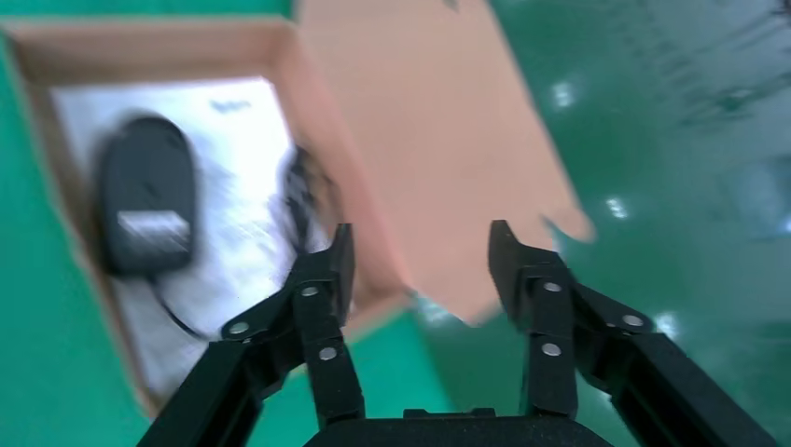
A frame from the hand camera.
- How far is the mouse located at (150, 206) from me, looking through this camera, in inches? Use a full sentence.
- The distance between the lens and the mouse located at (150, 206) is 10.6 in.
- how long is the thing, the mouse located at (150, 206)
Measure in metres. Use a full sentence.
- The length of the mouse located at (150, 206) is about 0.113 m.
